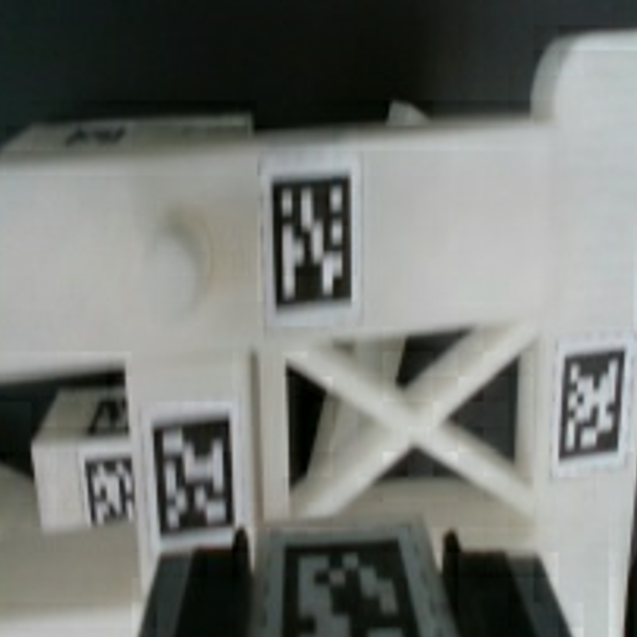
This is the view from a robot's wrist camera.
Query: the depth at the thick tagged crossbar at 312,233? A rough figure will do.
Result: ~5 inches.
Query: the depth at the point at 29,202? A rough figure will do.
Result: ~5 inches.
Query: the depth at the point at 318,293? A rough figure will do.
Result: ~5 inches.
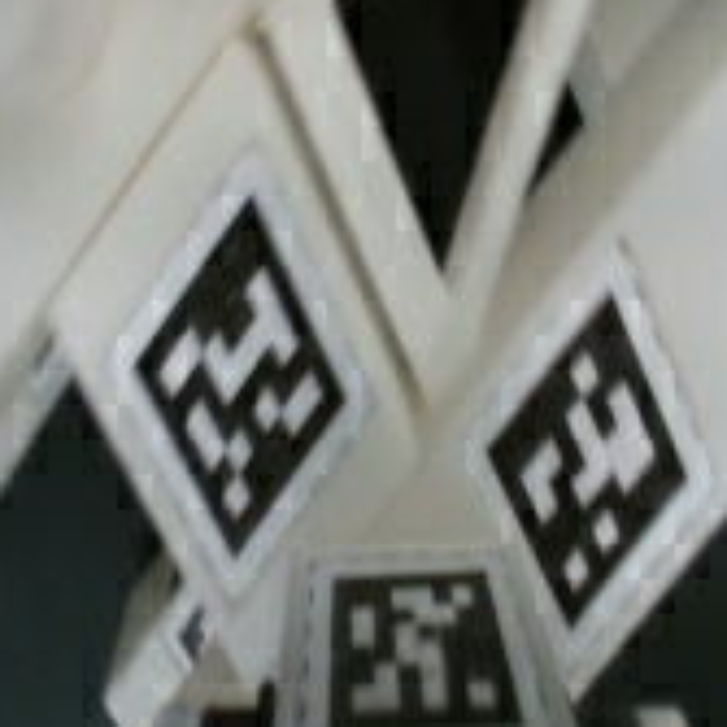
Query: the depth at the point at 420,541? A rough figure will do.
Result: ~4 inches.
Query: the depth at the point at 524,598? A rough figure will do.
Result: ~3 inches.
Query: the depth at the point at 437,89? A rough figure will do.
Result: ~7 inches.
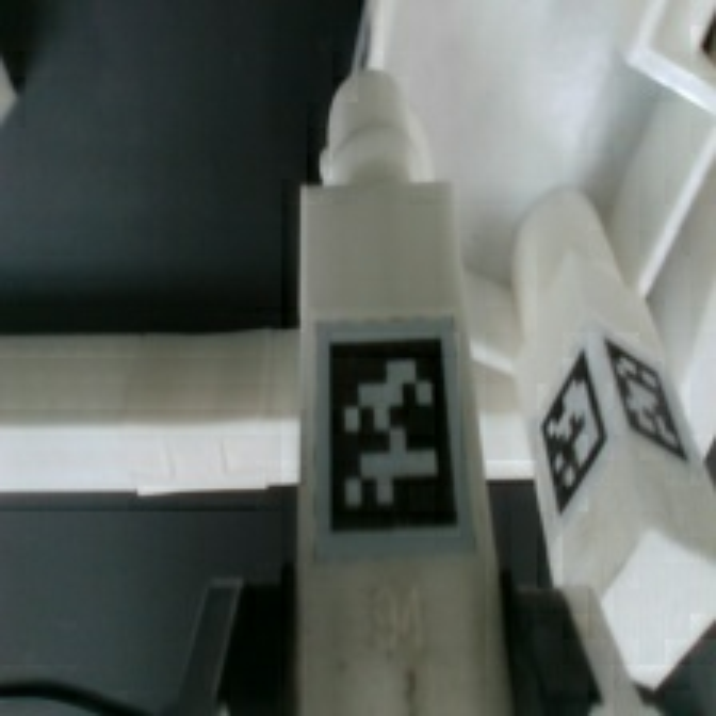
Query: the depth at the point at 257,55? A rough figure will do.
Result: ~6 inches.
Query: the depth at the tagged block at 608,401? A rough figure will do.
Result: ~5 inches.
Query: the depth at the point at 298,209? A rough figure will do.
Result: ~7 inches.
